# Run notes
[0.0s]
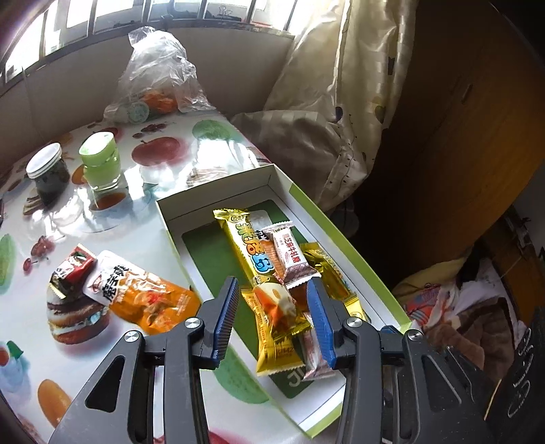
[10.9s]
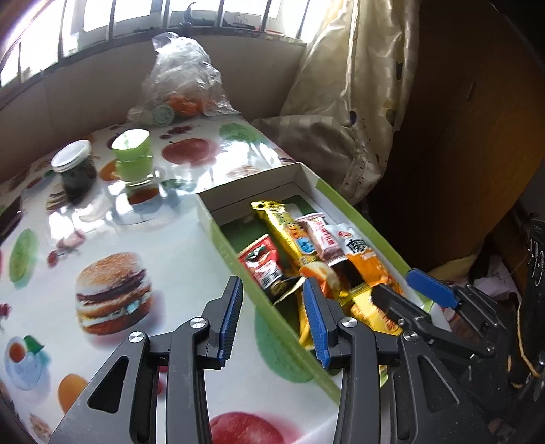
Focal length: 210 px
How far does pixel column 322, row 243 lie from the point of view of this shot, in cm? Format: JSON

{"result_cm": 20.1}

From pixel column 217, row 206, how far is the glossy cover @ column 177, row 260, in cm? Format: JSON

{"result_cm": 7.6}

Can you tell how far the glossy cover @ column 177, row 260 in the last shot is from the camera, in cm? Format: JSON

{"result_cm": 19.1}

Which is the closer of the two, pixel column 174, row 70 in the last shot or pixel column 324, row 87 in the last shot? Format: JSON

{"result": "pixel column 174, row 70 in the last shot"}

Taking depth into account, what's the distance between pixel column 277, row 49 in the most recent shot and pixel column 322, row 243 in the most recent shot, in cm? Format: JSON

{"result_cm": 61.4}

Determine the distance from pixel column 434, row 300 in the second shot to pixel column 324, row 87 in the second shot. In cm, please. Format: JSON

{"result_cm": 65.8}

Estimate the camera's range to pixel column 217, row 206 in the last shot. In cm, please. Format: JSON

{"result_cm": 23.1}

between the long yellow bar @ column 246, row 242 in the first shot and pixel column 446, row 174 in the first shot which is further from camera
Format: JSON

{"result": "pixel column 446, row 174 in the first shot"}

